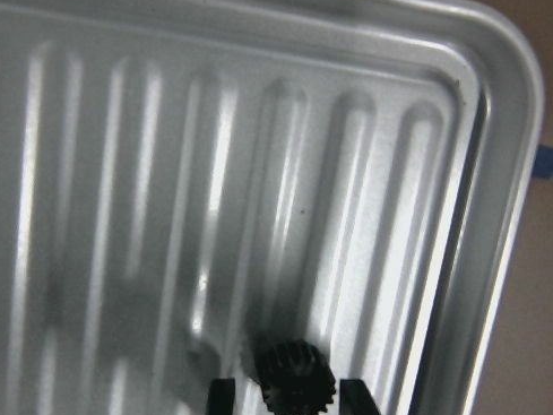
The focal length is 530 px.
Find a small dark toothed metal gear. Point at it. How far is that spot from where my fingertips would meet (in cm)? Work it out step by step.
Where the fingertips would meet: at (287, 412), depth ≈ 16.0 cm
Small dark toothed metal gear: at (293, 370), depth ≈ 14.9 cm
Forward = object depth - fingertip depth = 14.9 - 16.0 = -1.1 cm
Right of the fingertips ≈ 0.1 cm
Down from the fingertips ≈ -1.6 cm
Total distance = √(forward² + right² + down²) = √((-1.1)² + 0.1² + (-1.6)²) = 1.9 cm
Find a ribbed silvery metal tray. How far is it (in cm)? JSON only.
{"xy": [160, 160], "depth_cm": 14.4}
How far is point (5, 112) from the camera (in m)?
0.136
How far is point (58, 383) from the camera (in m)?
0.152
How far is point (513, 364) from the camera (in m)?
0.175
